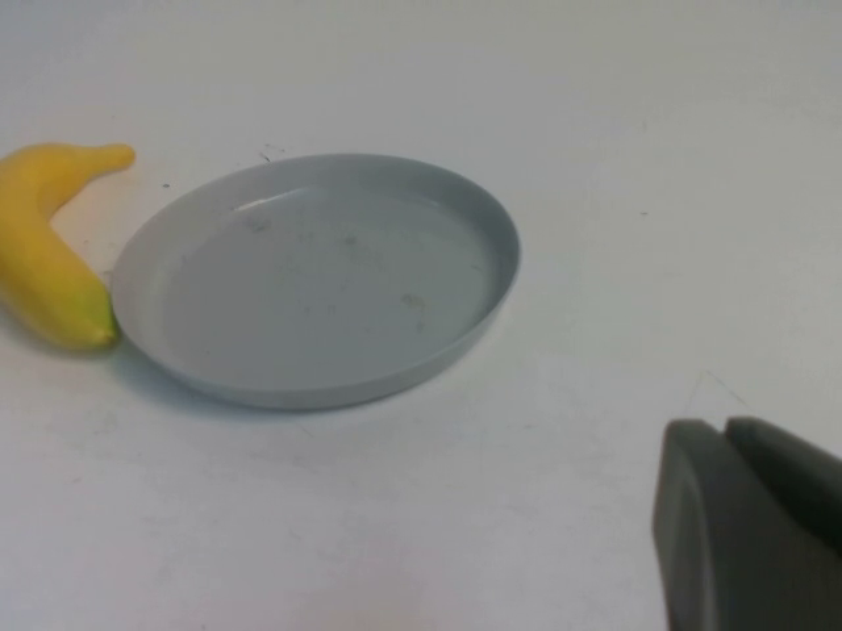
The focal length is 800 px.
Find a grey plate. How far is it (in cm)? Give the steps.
Pixel: (320, 281)
Endpoints: (113, 304), (519, 259)
Apparent span = √((519 − 113)² + (304 − 259)²) = 408 px
Real span ≈ 19.2 cm
Distance from the camera = focal length × real span ÷ apparent span = 800 × 19.2 ÷ 408 = 37.6 cm
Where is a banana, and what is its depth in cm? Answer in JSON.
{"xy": [50, 289], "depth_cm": 35.0}
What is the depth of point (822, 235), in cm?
42.0
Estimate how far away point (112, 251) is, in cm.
42.7
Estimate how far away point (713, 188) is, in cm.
45.9
